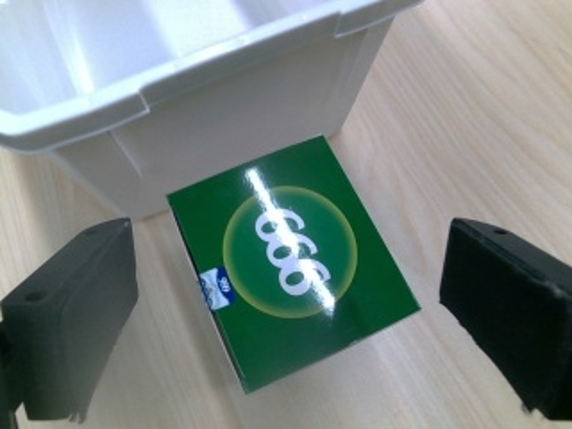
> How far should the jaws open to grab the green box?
Around 7.2 cm, I'd say.
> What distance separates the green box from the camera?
Looks like 14.9 cm.
